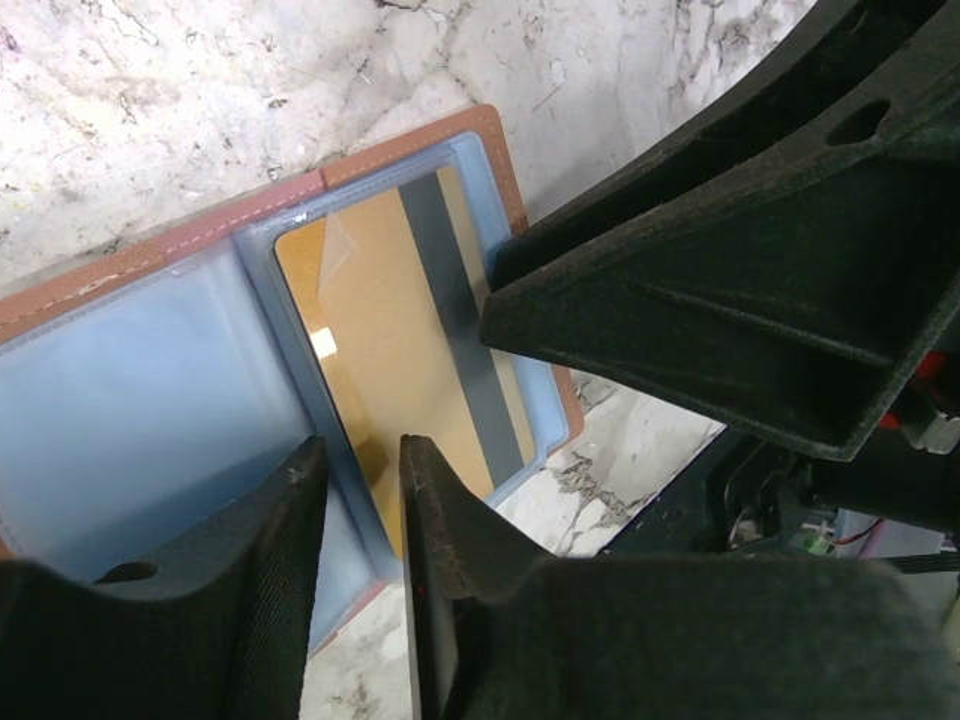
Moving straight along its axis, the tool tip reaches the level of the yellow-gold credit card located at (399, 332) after 29 millimeters.
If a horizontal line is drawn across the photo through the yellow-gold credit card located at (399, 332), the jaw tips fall below it.
